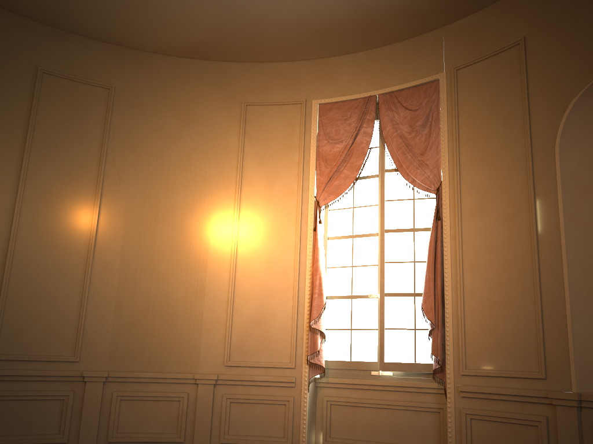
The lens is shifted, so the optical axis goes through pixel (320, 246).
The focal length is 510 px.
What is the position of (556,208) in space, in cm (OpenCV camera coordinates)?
(179, -28, 388)

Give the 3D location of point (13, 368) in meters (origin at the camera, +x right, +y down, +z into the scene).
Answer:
(-2.70, 1.08, 4.52)

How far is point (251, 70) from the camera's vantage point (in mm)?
5687

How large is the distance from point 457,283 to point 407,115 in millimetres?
1753

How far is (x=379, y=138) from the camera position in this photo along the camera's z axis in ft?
17.5

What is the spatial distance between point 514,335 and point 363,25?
3.22 m

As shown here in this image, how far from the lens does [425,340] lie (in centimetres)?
467

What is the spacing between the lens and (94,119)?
17.1ft

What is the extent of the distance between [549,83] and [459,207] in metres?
1.21

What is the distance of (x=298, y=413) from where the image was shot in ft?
15.8

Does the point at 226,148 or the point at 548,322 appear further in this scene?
the point at 226,148

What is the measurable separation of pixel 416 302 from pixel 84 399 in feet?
10.4

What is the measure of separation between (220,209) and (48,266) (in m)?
1.70

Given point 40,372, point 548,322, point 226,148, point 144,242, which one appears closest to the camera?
point 548,322

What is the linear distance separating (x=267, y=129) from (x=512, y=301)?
121 inches

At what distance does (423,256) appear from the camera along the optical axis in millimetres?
4843

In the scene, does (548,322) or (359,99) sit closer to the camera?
(548,322)

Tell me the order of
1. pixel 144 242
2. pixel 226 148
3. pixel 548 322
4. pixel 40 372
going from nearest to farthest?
pixel 548 322, pixel 40 372, pixel 144 242, pixel 226 148

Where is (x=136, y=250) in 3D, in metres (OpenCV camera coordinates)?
(-1.83, 0.04, 5.12)

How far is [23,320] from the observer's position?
4.62 meters

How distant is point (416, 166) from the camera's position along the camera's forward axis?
4.86m

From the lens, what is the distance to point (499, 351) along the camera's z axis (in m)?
4.05

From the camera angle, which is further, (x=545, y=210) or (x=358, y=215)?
(x=358, y=215)
